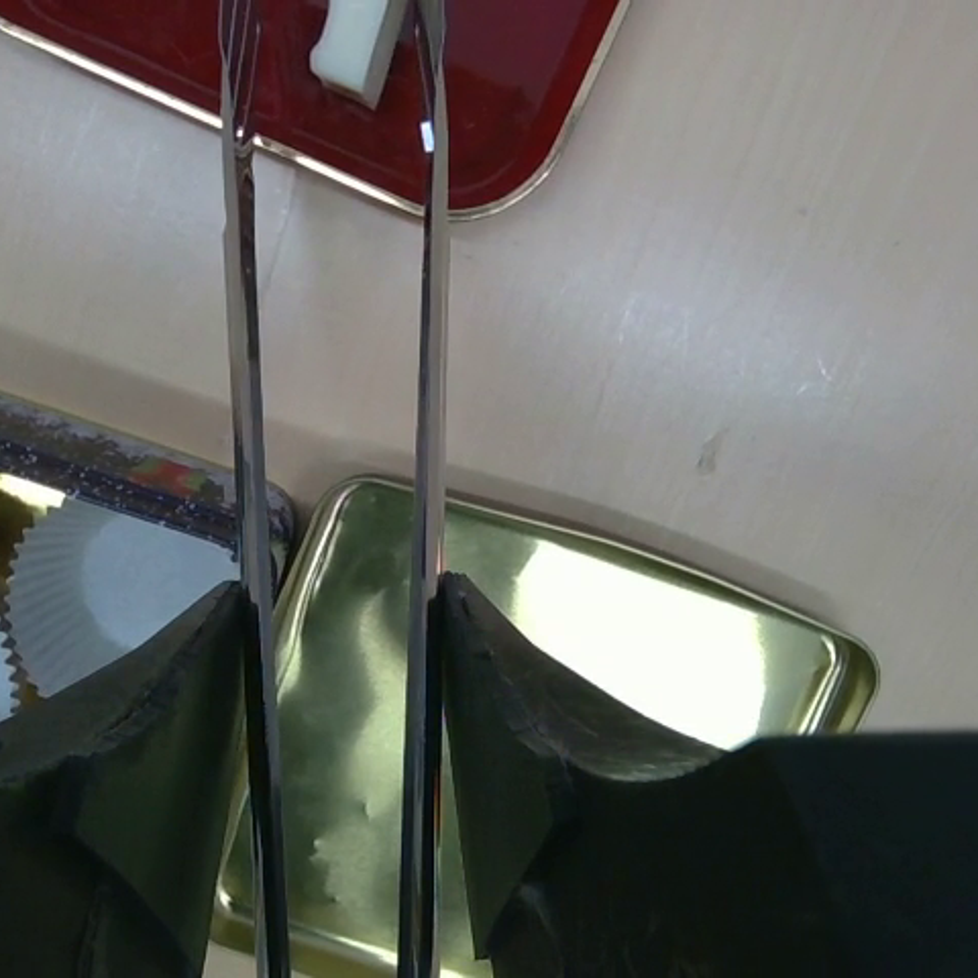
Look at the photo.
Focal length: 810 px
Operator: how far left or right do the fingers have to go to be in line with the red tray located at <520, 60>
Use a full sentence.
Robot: The left/right displacement of the red tray located at <520, 60> relative to the tool tip is 1.8 inches right.
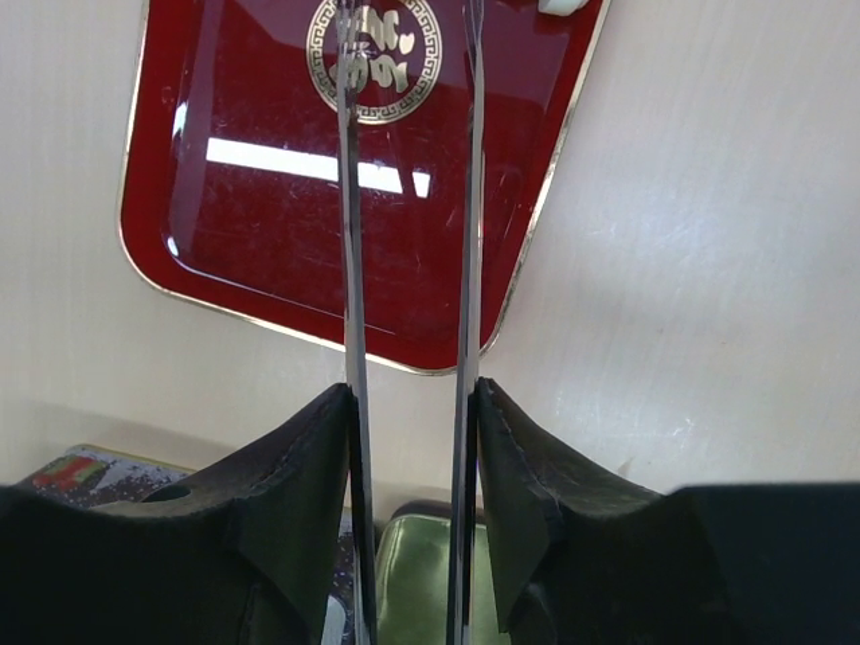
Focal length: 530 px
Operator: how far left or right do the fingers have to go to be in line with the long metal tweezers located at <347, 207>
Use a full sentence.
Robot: The left/right displacement of the long metal tweezers located at <347, 207> relative to the tool tip is 1.2 inches left.
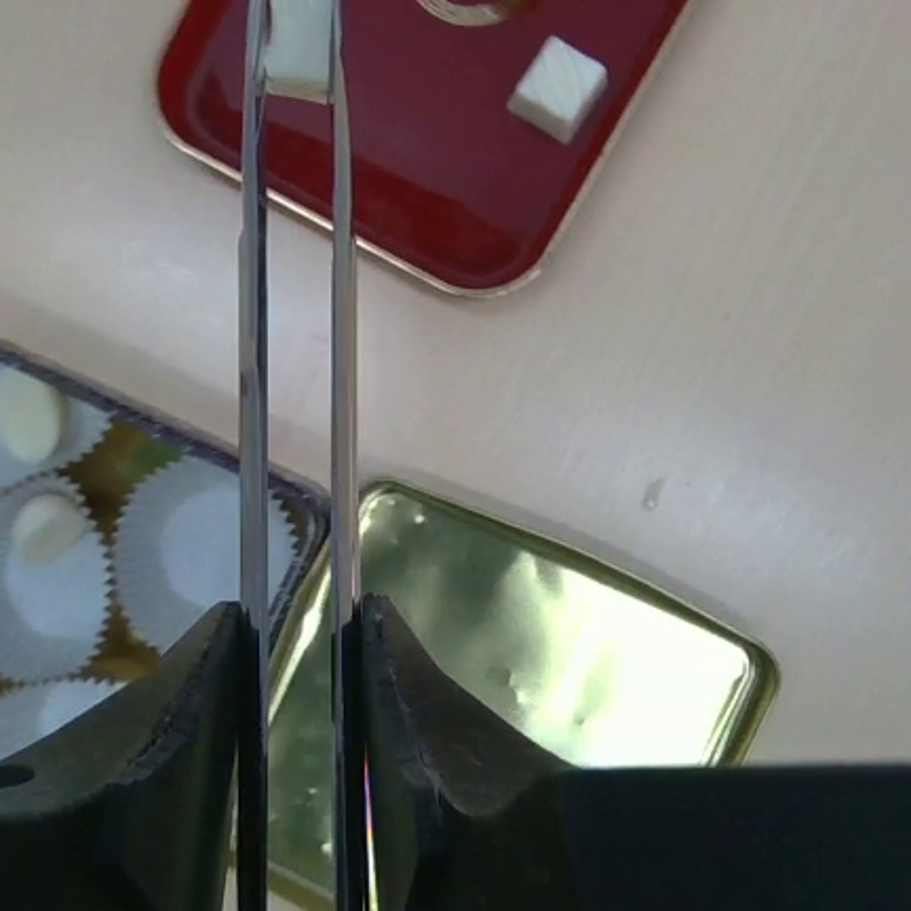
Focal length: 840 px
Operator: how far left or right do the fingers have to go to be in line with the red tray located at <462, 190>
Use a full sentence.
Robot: The left/right displacement of the red tray located at <462, 190> relative to the tool tip is 2.2 inches right.
